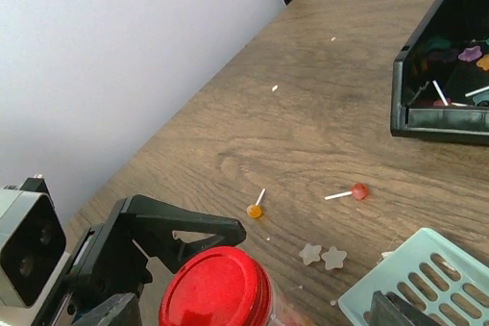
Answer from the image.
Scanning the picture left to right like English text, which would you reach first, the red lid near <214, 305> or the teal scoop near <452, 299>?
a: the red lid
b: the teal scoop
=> a
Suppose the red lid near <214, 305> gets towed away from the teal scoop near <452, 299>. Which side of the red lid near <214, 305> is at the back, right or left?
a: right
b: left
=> a
